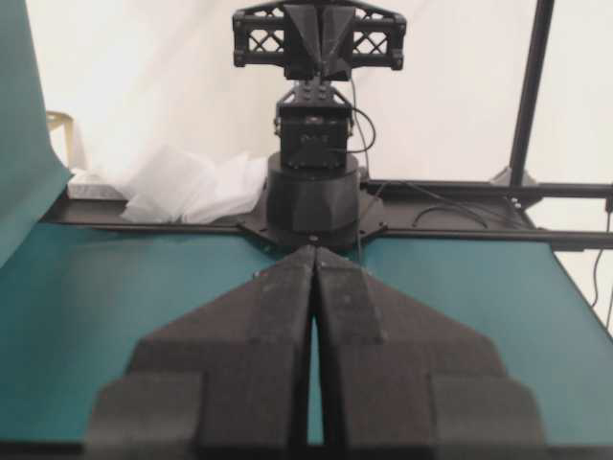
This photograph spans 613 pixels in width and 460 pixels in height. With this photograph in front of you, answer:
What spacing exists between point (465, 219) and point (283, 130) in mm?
291

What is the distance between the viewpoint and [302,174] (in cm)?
72.9

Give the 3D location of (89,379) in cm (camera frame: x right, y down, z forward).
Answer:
(-18.8, 14.0, 55.4)

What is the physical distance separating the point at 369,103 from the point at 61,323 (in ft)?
2.23

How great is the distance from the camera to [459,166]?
3.693ft

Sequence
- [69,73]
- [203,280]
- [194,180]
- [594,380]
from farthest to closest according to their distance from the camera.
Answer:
[69,73]
[194,180]
[203,280]
[594,380]

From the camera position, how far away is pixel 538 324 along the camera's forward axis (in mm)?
625

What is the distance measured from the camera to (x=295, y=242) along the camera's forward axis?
73.6 cm

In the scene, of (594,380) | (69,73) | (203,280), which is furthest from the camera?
(69,73)

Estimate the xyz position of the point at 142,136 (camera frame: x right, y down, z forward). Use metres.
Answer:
(-0.284, -0.166, 1.127)

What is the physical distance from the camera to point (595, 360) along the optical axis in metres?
0.57

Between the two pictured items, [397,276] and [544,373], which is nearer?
[544,373]

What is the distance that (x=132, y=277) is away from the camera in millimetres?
701

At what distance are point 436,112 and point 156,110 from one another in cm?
50.5

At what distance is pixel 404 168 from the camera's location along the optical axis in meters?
1.14

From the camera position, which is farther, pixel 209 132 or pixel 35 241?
pixel 209 132

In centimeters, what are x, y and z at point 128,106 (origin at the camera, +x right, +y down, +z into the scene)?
(-30.3, -21.7, 110.6)

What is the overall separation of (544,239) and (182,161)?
507mm

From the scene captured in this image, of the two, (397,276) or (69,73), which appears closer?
(397,276)

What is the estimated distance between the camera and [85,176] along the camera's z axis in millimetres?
920

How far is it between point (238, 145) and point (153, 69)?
0.651ft

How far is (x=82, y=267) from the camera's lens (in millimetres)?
717

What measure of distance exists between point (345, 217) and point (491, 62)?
1.558 feet
